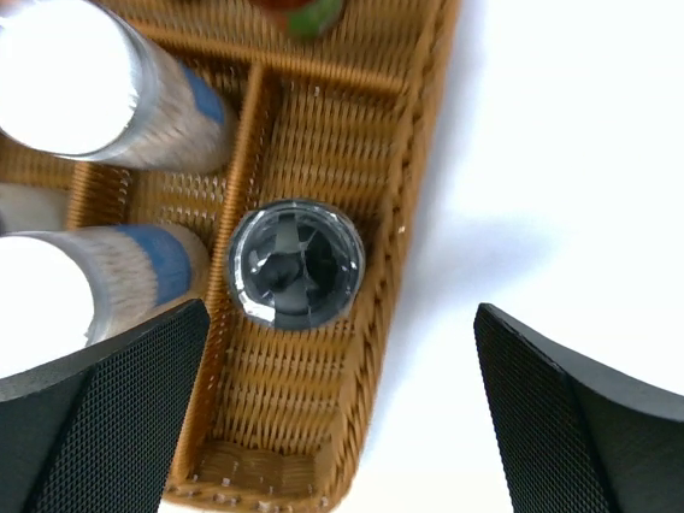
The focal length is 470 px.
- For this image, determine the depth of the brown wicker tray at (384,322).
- 26.7 centimetres.
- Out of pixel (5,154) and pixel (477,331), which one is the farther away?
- Pixel (5,154).
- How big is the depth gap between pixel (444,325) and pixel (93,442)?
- My estimate is 23.6 centimetres.
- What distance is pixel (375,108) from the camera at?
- I'd say 30.1 centimetres.
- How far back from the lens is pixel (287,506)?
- It's about 28.4 centimetres away.
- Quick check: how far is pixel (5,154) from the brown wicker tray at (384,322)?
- Close to 27.3 centimetres.
